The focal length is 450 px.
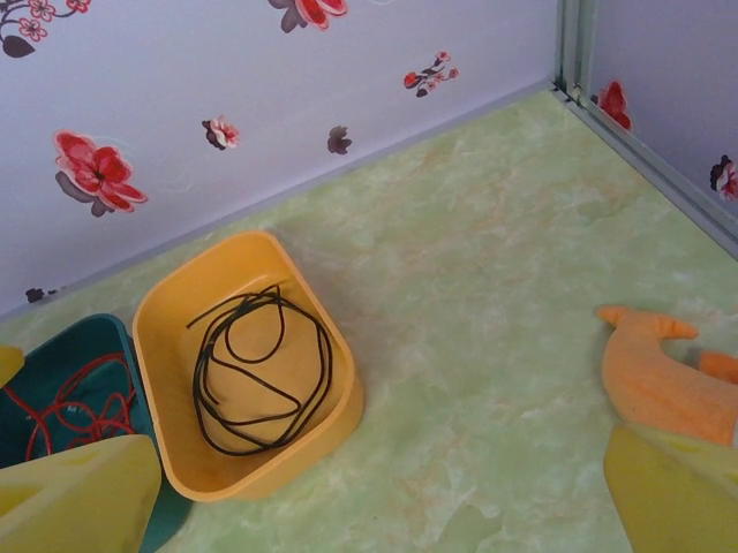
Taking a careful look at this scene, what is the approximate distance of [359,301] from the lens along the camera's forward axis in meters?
0.452

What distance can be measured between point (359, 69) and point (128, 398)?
17.37 inches

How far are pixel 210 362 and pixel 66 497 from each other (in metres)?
0.408

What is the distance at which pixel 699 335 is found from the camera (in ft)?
1.111

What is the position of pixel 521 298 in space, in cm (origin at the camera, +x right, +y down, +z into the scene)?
(13.4, 1.9, 40.1)

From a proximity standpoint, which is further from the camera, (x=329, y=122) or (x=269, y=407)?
(x=329, y=122)

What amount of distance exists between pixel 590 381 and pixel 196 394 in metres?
0.351

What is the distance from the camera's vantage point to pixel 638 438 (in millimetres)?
83

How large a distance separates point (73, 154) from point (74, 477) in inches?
21.91

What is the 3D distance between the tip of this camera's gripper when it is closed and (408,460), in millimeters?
278

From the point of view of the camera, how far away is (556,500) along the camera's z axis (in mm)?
305

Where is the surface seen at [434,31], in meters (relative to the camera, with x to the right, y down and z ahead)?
(0.072, -0.284, 0.516)

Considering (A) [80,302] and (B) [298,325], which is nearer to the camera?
(B) [298,325]

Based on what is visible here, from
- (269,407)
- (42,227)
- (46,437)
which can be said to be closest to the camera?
(269,407)

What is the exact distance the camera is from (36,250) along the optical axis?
1.923ft

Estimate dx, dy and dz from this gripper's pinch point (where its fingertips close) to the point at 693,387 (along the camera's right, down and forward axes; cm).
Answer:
(19.0, 2.9, 17.2)

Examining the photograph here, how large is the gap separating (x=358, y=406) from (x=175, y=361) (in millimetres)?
212

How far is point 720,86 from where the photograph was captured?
39.9 cm

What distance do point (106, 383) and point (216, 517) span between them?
211 mm

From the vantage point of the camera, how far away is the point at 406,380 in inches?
15.29

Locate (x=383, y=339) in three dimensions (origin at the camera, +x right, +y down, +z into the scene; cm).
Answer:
(1.0, 5.8, 41.9)

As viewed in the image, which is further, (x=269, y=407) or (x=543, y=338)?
(x=269, y=407)

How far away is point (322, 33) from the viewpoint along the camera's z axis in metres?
0.487

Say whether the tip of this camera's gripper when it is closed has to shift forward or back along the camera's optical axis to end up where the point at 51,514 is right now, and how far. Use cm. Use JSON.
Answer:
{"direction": "back", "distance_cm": 2.7}

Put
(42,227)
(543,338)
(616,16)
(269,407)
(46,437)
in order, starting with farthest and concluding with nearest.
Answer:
1. (42,227)
2. (616,16)
3. (46,437)
4. (269,407)
5. (543,338)

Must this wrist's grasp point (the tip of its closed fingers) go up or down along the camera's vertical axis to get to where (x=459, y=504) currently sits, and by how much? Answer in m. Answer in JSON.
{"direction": "down", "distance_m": 0.127}

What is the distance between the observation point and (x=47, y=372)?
0.462m
